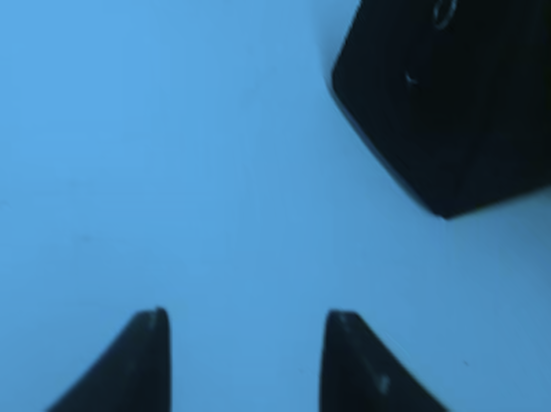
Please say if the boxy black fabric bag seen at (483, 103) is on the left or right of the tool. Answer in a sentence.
From the hand's current position, the boxy black fabric bag seen at (483, 103) is to the right.
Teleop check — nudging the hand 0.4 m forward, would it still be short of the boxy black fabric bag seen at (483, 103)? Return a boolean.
false
